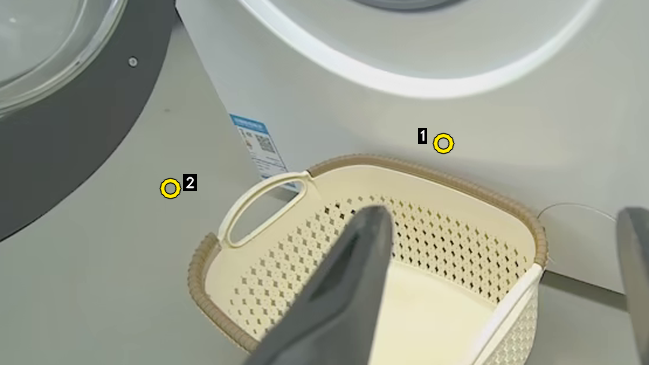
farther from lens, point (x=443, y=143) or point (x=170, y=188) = point (x=170, y=188)
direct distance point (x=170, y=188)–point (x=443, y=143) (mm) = 544
